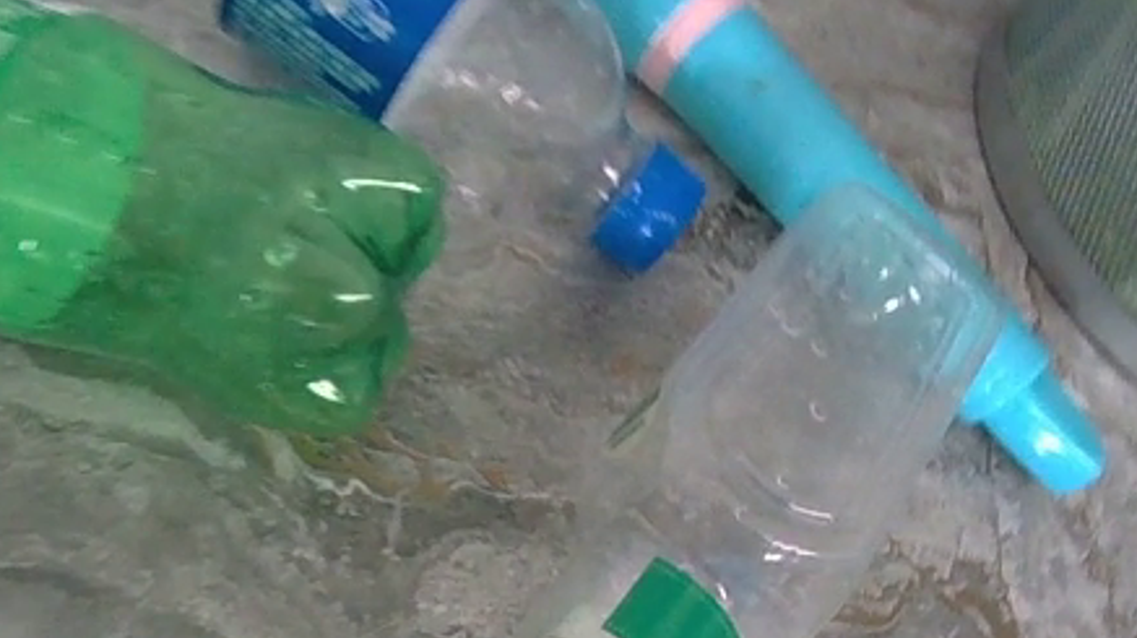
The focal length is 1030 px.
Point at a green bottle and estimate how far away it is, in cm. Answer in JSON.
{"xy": [53, 180], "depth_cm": 16.4}
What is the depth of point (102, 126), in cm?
16.6
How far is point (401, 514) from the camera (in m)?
0.224
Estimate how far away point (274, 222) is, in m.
0.171
